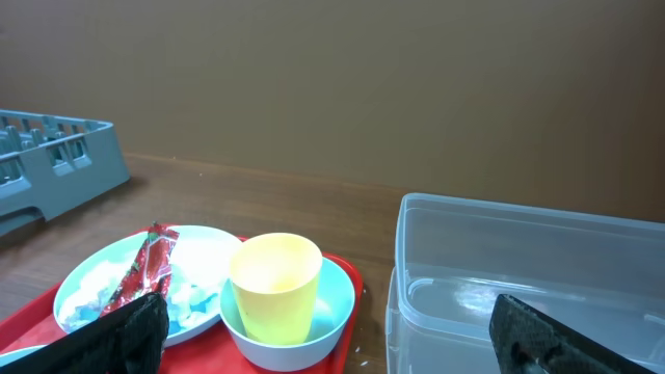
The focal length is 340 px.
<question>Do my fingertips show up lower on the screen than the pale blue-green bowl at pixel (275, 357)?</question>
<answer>No.</answer>
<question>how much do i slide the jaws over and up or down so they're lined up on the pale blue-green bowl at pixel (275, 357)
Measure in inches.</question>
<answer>1.7 in to the left and 6.2 in down to line up with the pale blue-green bowl at pixel (275, 357).</answer>
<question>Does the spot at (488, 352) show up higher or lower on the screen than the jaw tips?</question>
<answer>The spot at (488, 352) is lower in the image.</answer>
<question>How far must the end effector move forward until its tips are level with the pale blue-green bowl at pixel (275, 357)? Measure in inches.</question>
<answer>The pale blue-green bowl at pixel (275, 357) is 4.3 in ahead.</answer>
